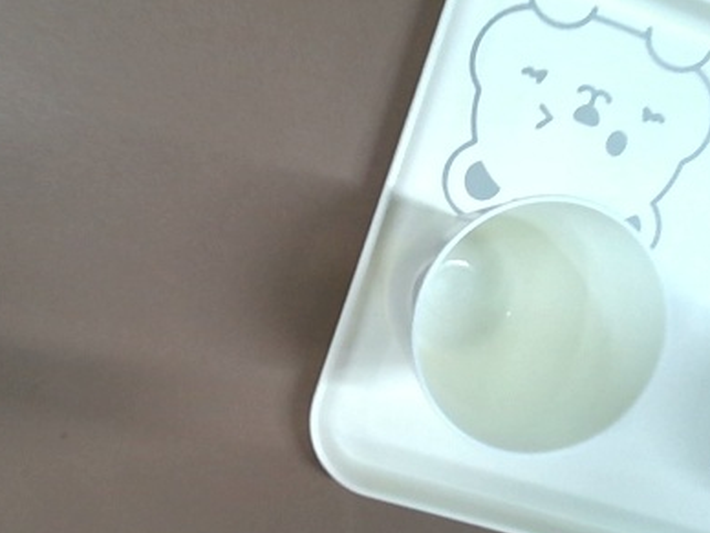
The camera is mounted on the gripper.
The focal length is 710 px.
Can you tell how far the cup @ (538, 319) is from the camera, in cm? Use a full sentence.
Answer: The cup @ (538, 319) is at a depth of 28 cm.
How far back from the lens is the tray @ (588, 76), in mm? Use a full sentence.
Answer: The camera sees the tray @ (588, 76) at a depth of 269 mm.
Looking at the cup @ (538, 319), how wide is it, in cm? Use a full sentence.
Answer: The width of the cup @ (538, 319) is 9 cm.
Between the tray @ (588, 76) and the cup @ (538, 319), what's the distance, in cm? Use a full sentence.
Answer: The straight-line distance between the tray @ (588, 76) and the cup @ (538, 319) is 9 cm.
